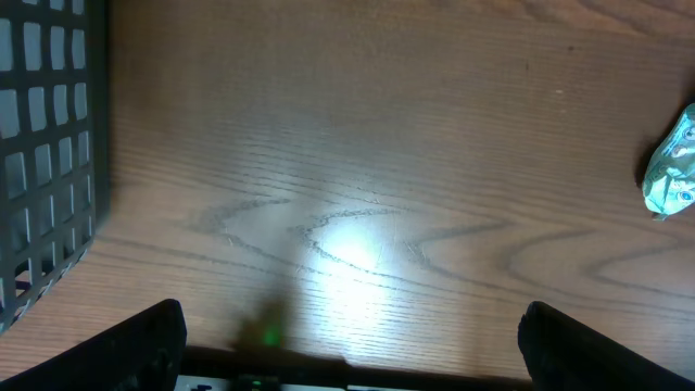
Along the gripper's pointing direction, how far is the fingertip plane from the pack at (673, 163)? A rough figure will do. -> 22 centimeters
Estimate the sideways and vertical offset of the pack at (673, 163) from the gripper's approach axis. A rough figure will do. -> right: 29 centimeters and down: 4 centimeters
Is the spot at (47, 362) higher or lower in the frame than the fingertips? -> lower
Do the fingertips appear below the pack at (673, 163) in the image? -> yes
